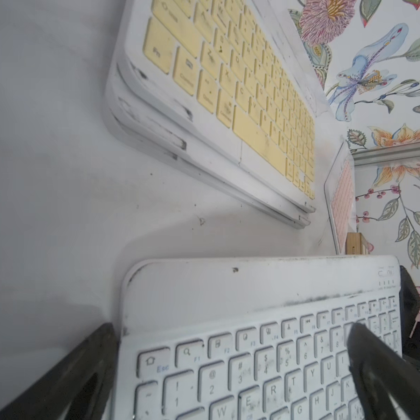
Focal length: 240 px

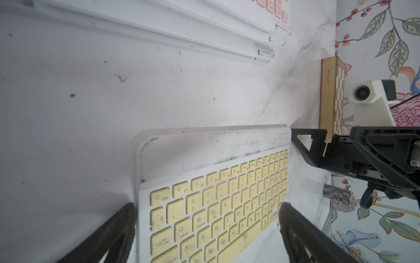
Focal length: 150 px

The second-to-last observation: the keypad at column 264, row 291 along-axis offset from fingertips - 3.2 centimeters.
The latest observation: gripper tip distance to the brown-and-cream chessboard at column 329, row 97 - 41.9 centimeters.
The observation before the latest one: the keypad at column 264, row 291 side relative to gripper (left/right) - Right.
